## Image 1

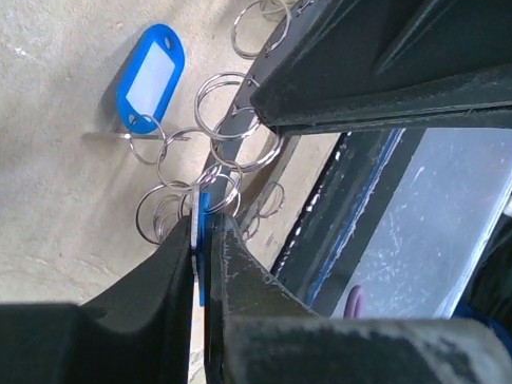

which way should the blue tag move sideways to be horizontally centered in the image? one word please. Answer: right
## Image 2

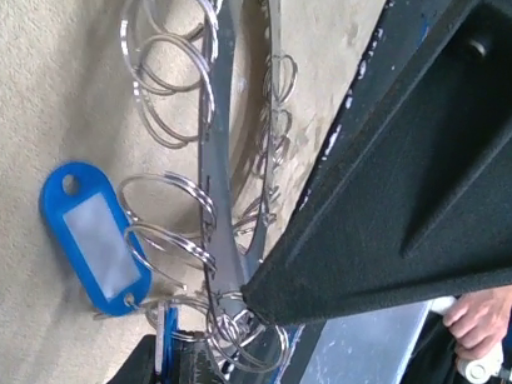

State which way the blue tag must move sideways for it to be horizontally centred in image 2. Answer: right
